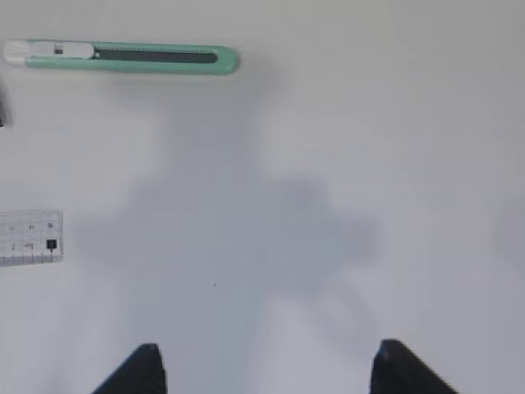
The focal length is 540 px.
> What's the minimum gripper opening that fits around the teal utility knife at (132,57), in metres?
0.016 m
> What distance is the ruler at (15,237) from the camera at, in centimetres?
30.2 cm
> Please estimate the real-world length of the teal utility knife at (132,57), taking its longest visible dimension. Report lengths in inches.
5.2 in
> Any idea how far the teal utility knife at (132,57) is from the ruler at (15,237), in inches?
4.7 in
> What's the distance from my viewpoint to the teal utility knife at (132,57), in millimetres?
309 mm
